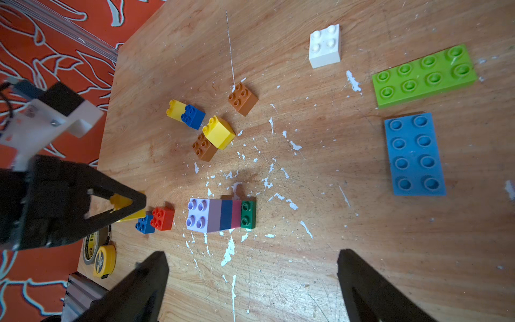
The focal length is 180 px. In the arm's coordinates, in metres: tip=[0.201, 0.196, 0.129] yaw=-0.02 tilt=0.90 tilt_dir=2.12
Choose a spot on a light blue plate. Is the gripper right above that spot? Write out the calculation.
Light blue plate: pixel (414, 154)
Going straight down, the gripper lands at: (315, 235)
Offset right in the image: about 0.090 m
Offset up in the image: about 0.067 m
Image right, in the arm's axes = (cos(yaw), sin(yaw)) = (cos(-0.02), sin(-0.02)) = (1.000, -0.020)
Image up, in the arm's axes = (-sin(yaw), cos(yaw)) = (0.020, 1.000)
Move = offset right * image right + offset up * image up = 0.090 * (1.000, -0.020) + 0.067 * (0.020, 1.000) = (0.091, 0.065) m
New position = tip + move = (0.201, 0.196) + (0.091, 0.065) = (0.292, 0.261) m
Distance to move = sqrt(0.091^2 + 0.065^2) = 0.112 m
Lined up (within 0.02 m)? 0.112 >= 0.02, so no
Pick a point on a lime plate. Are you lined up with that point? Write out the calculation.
Lime plate: pixel (423, 75)
Going straight down, the gripper lands at: (315, 235)
Offset right in the image: about 0.106 m
Offset up in the image: about 0.132 m
Image right, in the arm's axes = (cos(yaw), sin(yaw)) = (cos(-0.02), sin(-0.02)) = (1.000, -0.020)
Image up, in the arm's axes = (-sin(yaw), cos(yaw)) = (0.020, 1.000)
Move = offset right * image right + offset up * image up = 0.106 * (1.000, -0.020) + 0.132 * (0.020, 1.000) = (0.109, 0.130) m
New position = tip + move = (0.201, 0.196) + (0.109, 0.130) = (0.310, 0.326) m
Distance to move = sqrt(0.109^2 + 0.130^2) = 0.170 m
Lined up (within 0.02 m)? 0.170 >= 0.02, so no
